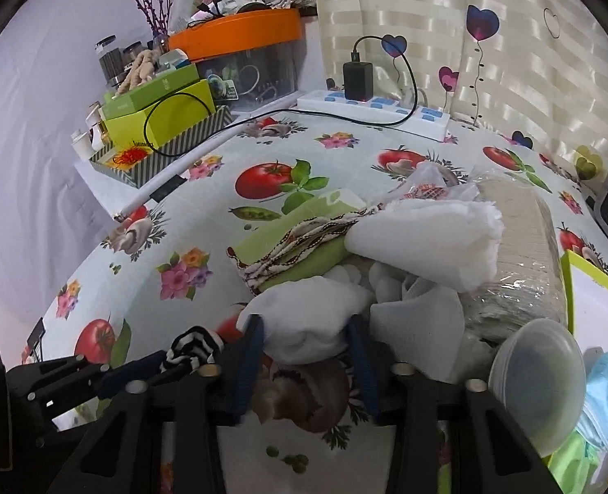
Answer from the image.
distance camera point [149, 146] 34.4 centimeters
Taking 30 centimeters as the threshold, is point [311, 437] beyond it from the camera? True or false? false
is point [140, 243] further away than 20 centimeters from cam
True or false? true
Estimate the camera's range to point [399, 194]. 19.3 centimeters
